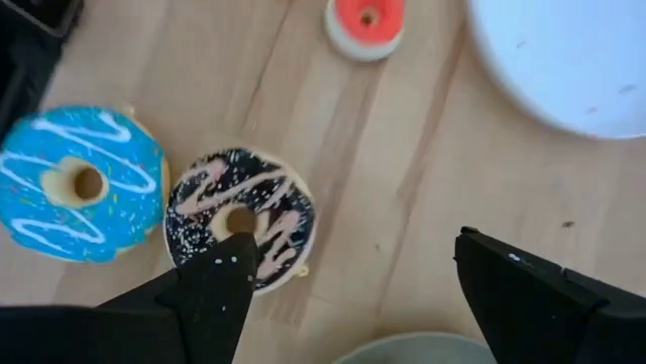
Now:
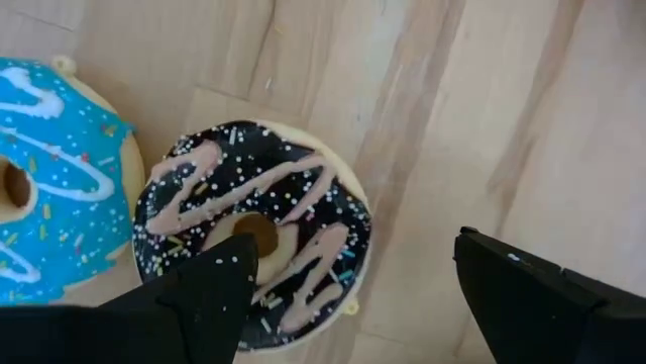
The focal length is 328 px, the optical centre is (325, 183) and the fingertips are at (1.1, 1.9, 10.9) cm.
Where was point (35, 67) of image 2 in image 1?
[115, 113]
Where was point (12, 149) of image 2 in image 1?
[98, 160]
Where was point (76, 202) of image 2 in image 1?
[133, 193]
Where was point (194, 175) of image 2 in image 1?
[208, 178]
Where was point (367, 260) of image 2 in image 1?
[312, 235]
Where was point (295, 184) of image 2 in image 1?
[268, 186]
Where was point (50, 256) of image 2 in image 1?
[114, 226]
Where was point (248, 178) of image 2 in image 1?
[241, 181]
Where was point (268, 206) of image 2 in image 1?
[252, 199]
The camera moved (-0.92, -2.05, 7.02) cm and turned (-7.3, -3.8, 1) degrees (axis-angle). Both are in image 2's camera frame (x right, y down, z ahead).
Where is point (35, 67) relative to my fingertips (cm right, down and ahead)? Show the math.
Same point in image 1: (115, 113)
Lens distortion: small
With the camera's turn undone = (115, 113) rotated by (7.3, 3.8, -1) degrees = (136, 75)
Shift in x = 136 − 35 = 101 px
Pixels from centre = 136 − 325 = -189 px
Depth = (focal length × move right − pixels from centre × move ahead) / shift = (328 × (-0.92) − (-189) × 7.02) / 101 = (-301.76 − (-1326.78)) / 101 = 1025.02 / 101 = 10.1 cm
Right of the camera = (x − centre x) × depth / focal length = (35 − 325) × 10.1 / 328 = -8.9 cm
Down from the camera = (y − centre y) × depth / focal length = (67 − 183) × 10.1 / 328 = -3.6 cm
From the fingertips = (right, down, depth) − fingertips = (-8.9, -3.6, 10.1) − (1.1, 1.9, 10.9) = (-10.0, -5.5, -0.8) cm
Is that point where the fingertips would close? no
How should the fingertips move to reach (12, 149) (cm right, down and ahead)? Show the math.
Same point in image 1: (98, 160)
Lens distortion: small
With the camera's turn undone = (98, 160) rotated by (7.3, 3.8, -1) degrees = (125, 123)
Shift in x = 125 − 12 = 113 px
Pixels from centre = 125 − 325 = -200 px
Depth = (focal length × move right − pixels from centre × move ahead) / shift = (328 × (-0.92) − (-200) × 7.02) / 113 = (-301.76 − (-1404)) / 113 = 1102.24 / 113 = 9.8 cm
Right of the camera = (x − centre x) × depth / focal length = (12 − 325) × 9.8 / 328 = -9.4 cm
Down from the camera = (y − centre y) × depth / focal length = (149 − 183) × 9.8 / 328 = -1.0 cm
From the fingertips = (right, down, depth) − fingertips = (-9.4, -1.0, 9.8) − (1.1, 1.9, 10.9) = (-10.5, -2.9, -1.1) cm
Is that point where the fingertips would close? no
